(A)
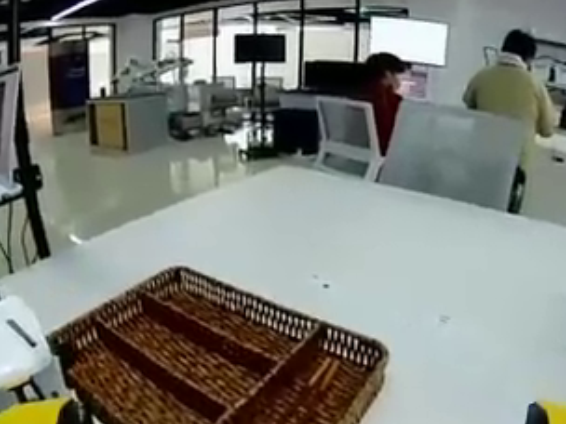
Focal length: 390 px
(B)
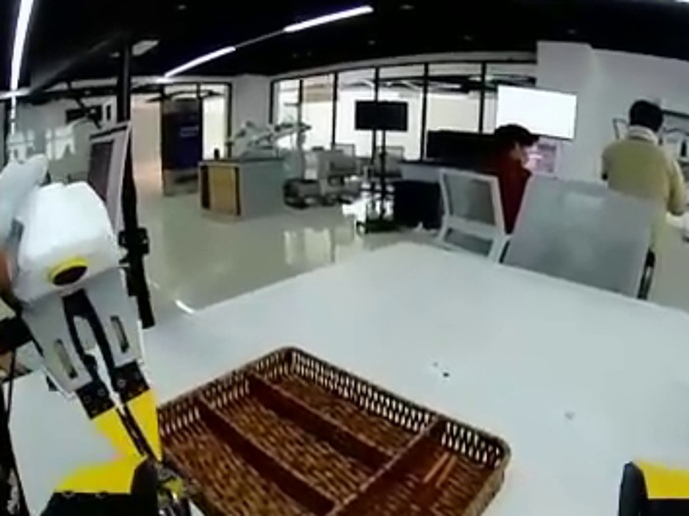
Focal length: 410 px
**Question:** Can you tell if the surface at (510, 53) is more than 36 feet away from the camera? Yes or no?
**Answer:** no

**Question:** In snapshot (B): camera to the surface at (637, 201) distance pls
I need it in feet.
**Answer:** Estimated at 3.3 feet.

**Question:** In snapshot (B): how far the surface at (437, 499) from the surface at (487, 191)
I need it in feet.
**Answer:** They're about 6.4 feet apart.

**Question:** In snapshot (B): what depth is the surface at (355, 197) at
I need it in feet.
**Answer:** The camera is 20.1 feet from the surface at (355, 197).

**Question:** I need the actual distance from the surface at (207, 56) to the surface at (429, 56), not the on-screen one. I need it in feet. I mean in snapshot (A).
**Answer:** They're about 14.0 feet apart.

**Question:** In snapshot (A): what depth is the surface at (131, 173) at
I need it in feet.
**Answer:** It's about 13.7 feet away.

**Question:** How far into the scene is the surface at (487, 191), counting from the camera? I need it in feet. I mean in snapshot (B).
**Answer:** It's roughly 6.9 feet from the lens.

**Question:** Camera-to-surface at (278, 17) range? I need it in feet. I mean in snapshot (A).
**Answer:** Somewhere near 18.8 feet.

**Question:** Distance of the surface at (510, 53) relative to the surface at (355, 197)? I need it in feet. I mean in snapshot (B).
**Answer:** Roughly 10.3 feet in a straight line.

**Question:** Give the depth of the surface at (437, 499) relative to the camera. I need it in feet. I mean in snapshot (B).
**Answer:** About 1.2 feet from the camera.

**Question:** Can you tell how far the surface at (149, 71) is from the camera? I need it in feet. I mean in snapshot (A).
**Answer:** Somewhere near 17.7 feet.

